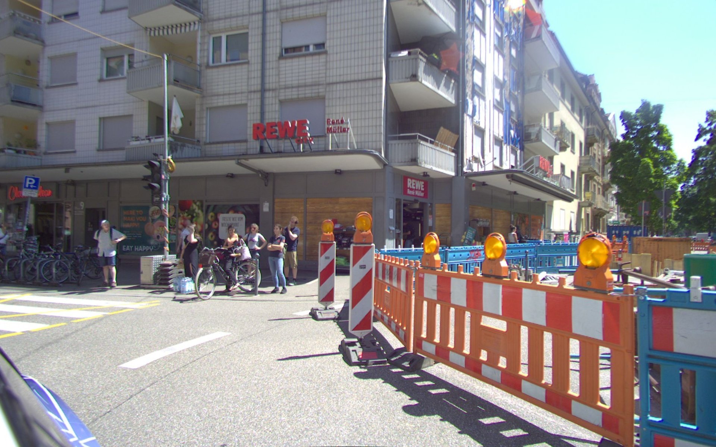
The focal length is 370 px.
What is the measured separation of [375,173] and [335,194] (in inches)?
60.7

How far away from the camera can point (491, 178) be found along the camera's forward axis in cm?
1444

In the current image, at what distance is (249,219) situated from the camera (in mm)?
13463

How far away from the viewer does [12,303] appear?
8260mm

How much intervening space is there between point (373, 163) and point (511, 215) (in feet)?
32.0

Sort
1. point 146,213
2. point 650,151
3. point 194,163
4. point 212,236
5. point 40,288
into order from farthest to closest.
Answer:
1. point 650,151
2. point 146,213
3. point 212,236
4. point 194,163
5. point 40,288

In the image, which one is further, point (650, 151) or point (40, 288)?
point (650, 151)

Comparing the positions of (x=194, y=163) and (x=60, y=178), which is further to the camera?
(x=60, y=178)

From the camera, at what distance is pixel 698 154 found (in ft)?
208

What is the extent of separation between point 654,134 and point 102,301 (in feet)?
132

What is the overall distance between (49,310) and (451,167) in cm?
1199

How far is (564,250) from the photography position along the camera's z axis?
1206cm

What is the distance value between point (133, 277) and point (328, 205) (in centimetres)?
664

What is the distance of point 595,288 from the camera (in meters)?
11.2

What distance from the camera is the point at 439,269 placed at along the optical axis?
3.97 meters

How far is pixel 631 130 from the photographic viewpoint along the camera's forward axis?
3244 cm

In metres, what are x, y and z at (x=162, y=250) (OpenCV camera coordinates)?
(-7.37, 1.06, 14.41)

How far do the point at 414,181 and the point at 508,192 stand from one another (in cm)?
746

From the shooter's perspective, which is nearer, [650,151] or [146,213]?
[146,213]

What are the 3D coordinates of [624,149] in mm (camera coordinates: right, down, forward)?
(23042, -5997, 31532)

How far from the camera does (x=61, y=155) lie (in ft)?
50.4

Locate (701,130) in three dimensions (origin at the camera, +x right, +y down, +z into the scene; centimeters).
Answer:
(3355, -854, 3575)

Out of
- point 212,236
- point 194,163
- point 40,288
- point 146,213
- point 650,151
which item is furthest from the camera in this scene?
point 650,151
